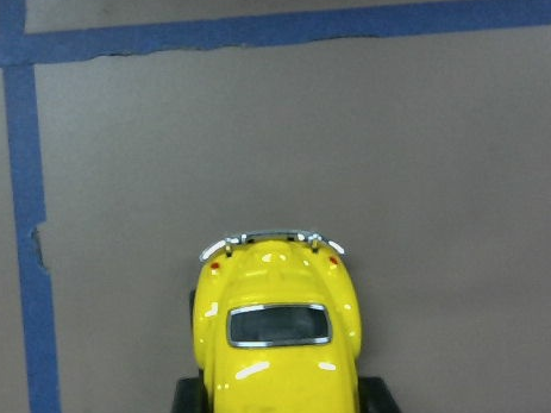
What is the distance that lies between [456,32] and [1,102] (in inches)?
5.69

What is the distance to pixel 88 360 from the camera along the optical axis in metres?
0.170

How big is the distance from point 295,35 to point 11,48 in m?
0.090

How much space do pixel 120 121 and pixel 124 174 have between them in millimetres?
17

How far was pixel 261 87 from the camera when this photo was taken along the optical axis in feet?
0.566

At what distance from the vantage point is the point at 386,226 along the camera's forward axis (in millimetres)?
173

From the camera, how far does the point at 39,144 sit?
0.170 meters

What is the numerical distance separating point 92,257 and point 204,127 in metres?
0.054

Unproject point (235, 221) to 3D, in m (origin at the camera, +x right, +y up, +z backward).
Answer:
(-0.013, -0.005, -0.172)

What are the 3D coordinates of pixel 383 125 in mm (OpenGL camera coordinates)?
(34, 25, -174)

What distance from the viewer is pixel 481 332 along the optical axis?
0.174 meters

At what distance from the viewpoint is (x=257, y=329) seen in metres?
0.142

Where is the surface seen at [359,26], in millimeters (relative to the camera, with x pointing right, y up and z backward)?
(26, 56, -173)

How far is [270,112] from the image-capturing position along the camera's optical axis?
17.3cm

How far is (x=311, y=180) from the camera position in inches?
6.81

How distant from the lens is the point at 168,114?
172 mm

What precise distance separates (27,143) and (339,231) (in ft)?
0.335

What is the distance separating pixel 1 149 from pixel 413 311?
0.139 m
